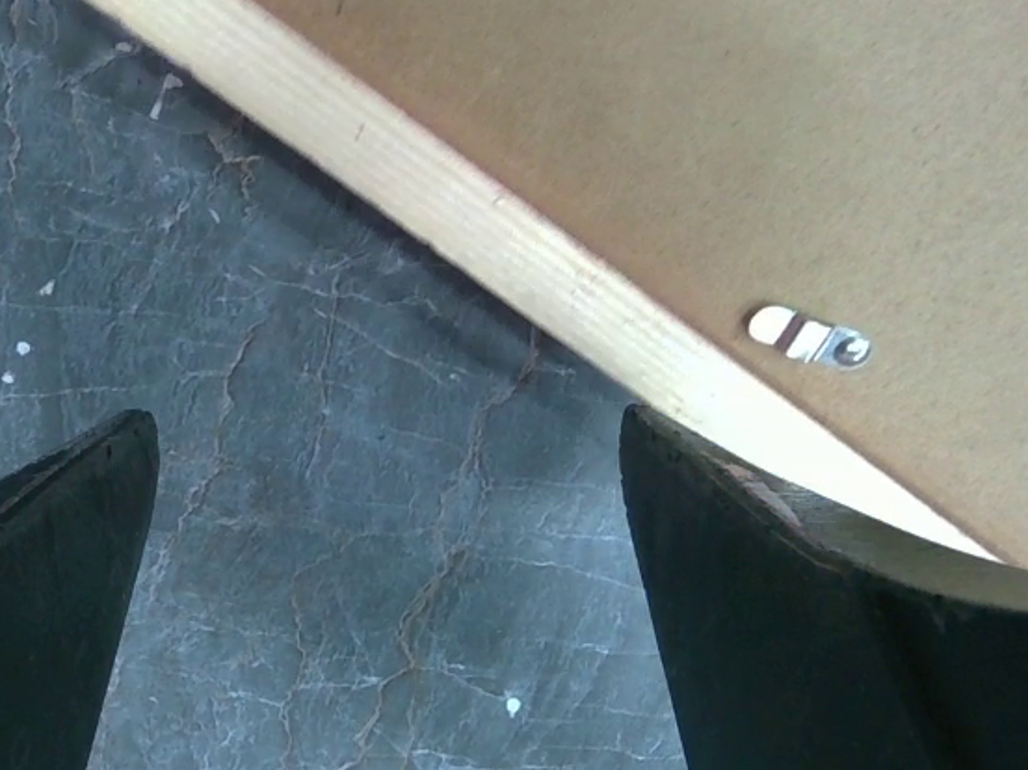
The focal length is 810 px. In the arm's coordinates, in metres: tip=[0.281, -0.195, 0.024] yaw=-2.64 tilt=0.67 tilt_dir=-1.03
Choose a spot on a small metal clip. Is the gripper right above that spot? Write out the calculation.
Small metal clip: at (813, 341)
Spot straight below the gripper: (388, 401)
Error right in the picture ≈ 0.081 m
Error up in the picture ≈ 0.014 m
Picture right, in the arm's axes = (cos(yaw), sin(yaw)) = (cos(-2.64), sin(-2.64)) = (-0.877, -0.481)
Picture up, in the arm's axes = (-sin(yaw), cos(yaw)) = (0.481, -0.877)
Move = error right * picture right + error up * picture up = 0.081 * (-0.877, -0.481) + 0.014 * (0.481, -0.877) = (-0.064, -0.051) m
Goal = tip + move = (0.281, -0.195) + (-0.064, -0.051) = (0.217, -0.246) m
Distance to move = sqrt((-0.064)^2 + (-0.051)^2) = 0.082 m
Lined up (within 0.02 m)? 0.082 >= 0.02, so no
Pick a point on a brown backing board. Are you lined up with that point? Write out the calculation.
Brown backing board: at (813, 82)
Spot straight below the gripper: (388, 401)
Error right in the picture ≈ 0.075 m
Error up in the picture ≈ 0.062 m
Picture right, in the arm's axes = (cos(yaw), sin(yaw)) = (cos(-2.64), sin(-2.64)) = (-0.877, -0.481)
Picture up, in the arm's axes = (-sin(yaw), cos(yaw)) = (0.481, -0.877)
Move = error right * picture right + error up * picture up = 0.075 * (-0.877, -0.481) + 0.062 * (0.481, -0.877) = (-0.036, -0.090) m
Goal = tip + move = (0.281, -0.195) + (-0.036, -0.090) = (0.245, -0.285) m
Distance to move = sqrt((-0.036)^2 + (-0.090)^2) = 0.097 m
Lined up (within 0.02 m)? 0.097 >= 0.02, so no
